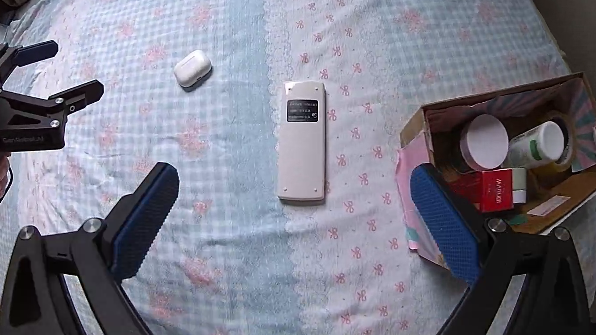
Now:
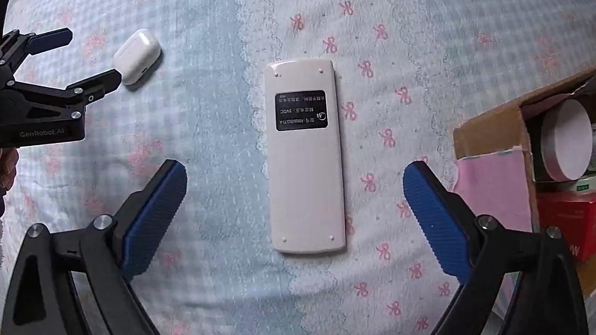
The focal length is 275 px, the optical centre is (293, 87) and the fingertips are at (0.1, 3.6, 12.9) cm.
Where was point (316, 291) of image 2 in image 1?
[302, 230]
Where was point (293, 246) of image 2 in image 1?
[290, 194]
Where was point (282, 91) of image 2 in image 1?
[292, 98]
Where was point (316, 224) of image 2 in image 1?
[306, 182]
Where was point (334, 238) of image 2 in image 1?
[316, 190]
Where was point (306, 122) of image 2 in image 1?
[304, 118]
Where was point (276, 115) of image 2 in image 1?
[287, 112]
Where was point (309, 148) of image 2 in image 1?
[306, 134]
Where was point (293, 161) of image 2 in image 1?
[295, 142]
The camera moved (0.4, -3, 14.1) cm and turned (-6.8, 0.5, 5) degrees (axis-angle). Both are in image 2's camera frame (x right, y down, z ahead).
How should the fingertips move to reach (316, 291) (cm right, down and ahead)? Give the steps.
Same point in image 1: (302, 230)
Lens distortion: too large to triangulate
Depth ≈ 18.0 cm
Right of the camera ≈ 1.9 cm
Down from the camera ≈ 16.8 cm
Offset = (right, down, depth) - fingertips = (1.9, 16.8, 18.0) - (0.1, 3.6, 12.9) = (1.8, 13.2, 5.1) cm
Between the fingers? no
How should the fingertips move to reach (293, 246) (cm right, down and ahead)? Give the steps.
Same point in image 1: (290, 194)
Lens distortion: too large to triangulate
Depth ≈ 18.3 cm
Right of the camera ≈ 0.0 cm
Down from the camera ≈ 12.0 cm
Offset = (right, down, depth) - fingertips = (0.0, 12.0, 18.3) - (0.1, 3.6, 12.9) = (-0.1, 8.4, 5.4) cm
Between the fingers? no
